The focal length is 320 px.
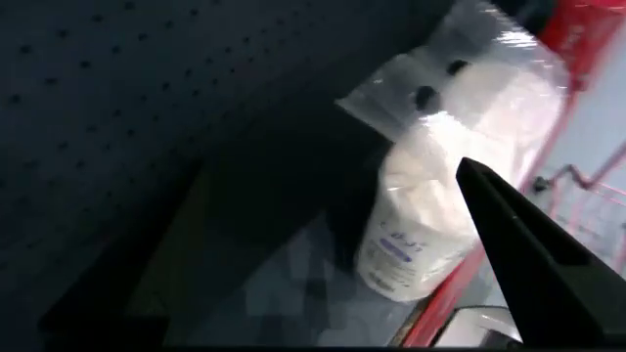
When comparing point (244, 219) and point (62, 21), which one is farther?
point (244, 219)

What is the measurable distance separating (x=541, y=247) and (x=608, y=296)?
1.6 cm

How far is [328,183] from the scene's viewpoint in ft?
1.201

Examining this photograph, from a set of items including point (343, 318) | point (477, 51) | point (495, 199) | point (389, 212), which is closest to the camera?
point (495, 199)

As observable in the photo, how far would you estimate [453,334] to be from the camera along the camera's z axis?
0.985 ft

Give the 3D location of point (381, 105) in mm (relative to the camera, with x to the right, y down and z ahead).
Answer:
(37, -42, 181)

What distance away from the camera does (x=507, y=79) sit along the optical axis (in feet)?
0.648

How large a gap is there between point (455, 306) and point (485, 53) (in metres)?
0.227

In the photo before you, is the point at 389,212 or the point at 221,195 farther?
the point at 221,195

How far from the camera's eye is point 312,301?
297mm

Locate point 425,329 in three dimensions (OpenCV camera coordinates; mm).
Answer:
(96, 130, 285)

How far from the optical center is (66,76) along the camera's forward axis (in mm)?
237

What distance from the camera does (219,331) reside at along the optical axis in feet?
0.934

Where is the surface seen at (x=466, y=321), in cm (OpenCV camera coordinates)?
(14.4, 13.5, 31.1)

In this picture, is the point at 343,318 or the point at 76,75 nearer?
the point at 76,75

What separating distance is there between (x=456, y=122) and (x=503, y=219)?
0.091m

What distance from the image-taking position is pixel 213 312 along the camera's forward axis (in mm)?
294

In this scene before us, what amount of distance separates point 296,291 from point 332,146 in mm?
178

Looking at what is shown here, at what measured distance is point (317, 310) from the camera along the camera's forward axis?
0.293 metres

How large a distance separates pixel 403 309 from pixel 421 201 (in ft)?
0.528

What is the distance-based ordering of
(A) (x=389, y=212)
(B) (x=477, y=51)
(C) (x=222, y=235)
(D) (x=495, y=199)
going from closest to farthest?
(D) (x=495, y=199) → (A) (x=389, y=212) → (B) (x=477, y=51) → (C) (x=222, y=235)

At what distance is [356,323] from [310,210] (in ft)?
0.398

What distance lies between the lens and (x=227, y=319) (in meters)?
0.290
